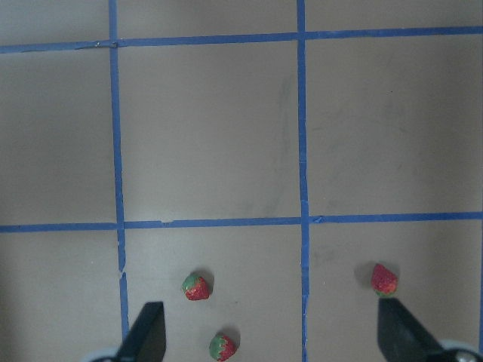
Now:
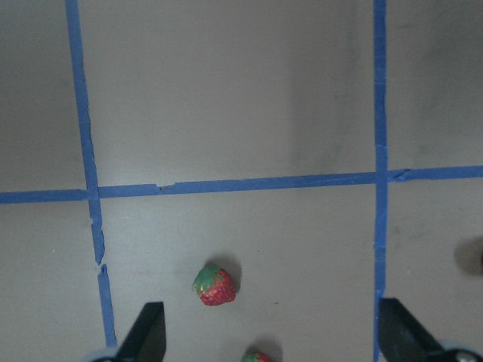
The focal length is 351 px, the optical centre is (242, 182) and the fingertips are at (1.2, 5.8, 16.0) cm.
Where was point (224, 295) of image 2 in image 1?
[201, 294]
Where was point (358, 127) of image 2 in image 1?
[289, 189]
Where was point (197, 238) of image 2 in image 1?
[185, 256]
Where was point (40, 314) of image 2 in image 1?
[79, 306]
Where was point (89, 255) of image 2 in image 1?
[115, 265]
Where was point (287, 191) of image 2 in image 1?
[244, 227]
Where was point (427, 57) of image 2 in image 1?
[331, 147]
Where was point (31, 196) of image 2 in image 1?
[81, 226]
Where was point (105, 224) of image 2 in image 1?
[126, 245]
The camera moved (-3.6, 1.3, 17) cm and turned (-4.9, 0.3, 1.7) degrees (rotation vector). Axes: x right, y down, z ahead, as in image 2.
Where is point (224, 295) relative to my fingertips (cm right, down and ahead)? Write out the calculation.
In image 1: (201, 294)
Lens distortion: small
With the camera's turn undone = (201, 294) rotated by (4.9, -0.3, -1.7) degrees = (203, 263)
Shift in y = 263 - 295 = -32 px
Pixels from centre = 263 - 182 = 81 px
Depth = (focal length · move down - pixels from centre · move ahead) / shift = (351 · 1.3 - 81 · 17) / (-32) = (456.3 - 1377) / (-32) = -920.7 / (-32) = 28.8 cm
Right of the camera = (x - centre x) · depth / focal length = (224 - 242) · 28.8 / 351 = -1.5 cm
Down from the camera = (y - centre y) · depth / focal length = (295 - 182) · 28.8 / 351 = 9.3 cm
Offset = (right, down, depth) - fingertips = (-1.5, 9.3, 28.8) - (1.2, 5.8, 16.0) = (-2.7, 3.5, 12.8) cm
Between the fingers? no
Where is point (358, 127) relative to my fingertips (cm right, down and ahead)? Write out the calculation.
In image 1: (289, 189)
Lens distortion: small
With the camera's turn undone = (289, 189) rotated by (4.9, -0.3, -1.7) degrees = (287, 158)
Shift in x = 287 - 358 = -71 px
Pixels from centre = 287 - 242 = 45 px
Depth = (focal length · move right - pixels from centre · move ahead) / shift = (351 · (-3.6) - 45 · 17) / (-71) = (-1263.6 - 765) / (-71) = -2028.6 / (-71) = 28.6 cm
Right of the camera = (x - centre x) · depth / focal length = (358 - 242) · 28.6 / 351 = 9.5 cm
Down from the camera = (y - centre y) · depth / focal length = (127 - 182) · 28.6 / 351 = -4.5 cm
Offset = (right, down, depth) - fingertips = (9.5, -4.5, 28.6) - (1.2, 5.8, 16.0) = (8.3, -10.3, 12.6) cm
Between the fingers? no
